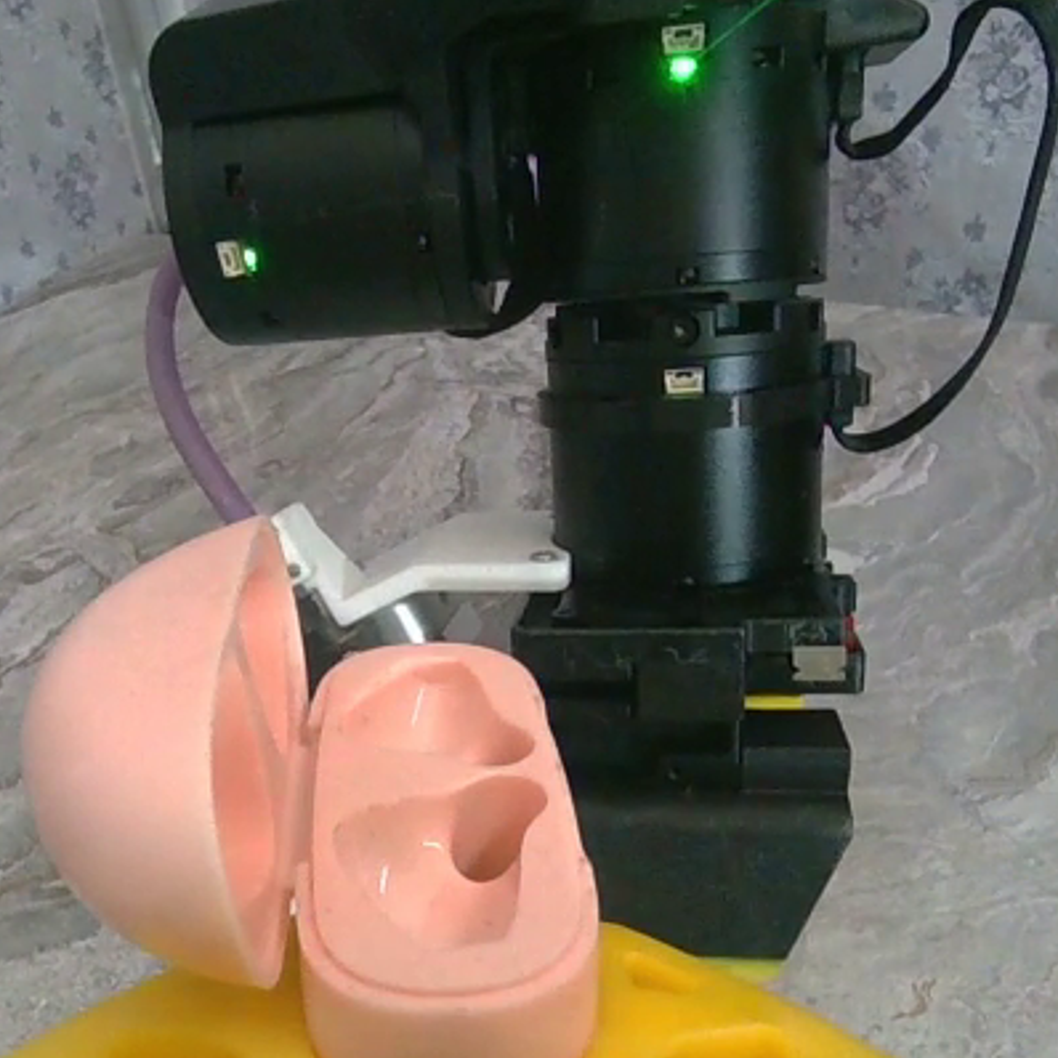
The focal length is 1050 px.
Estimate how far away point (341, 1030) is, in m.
0.07
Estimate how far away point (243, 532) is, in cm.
8.3
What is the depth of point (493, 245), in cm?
19.9
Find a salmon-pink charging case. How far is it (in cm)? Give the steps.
Position in the image: (397, 817)
Edge pixels: (104, 594), (583, 1052)
Span in the image = √((583 - 104)² + (1052 - 594)²) = 663 px
Real span ≈ 4.6 cm
Depth = focal length · real span / span in the image = 1050 · 4.6 / 663 = 7.3 cm
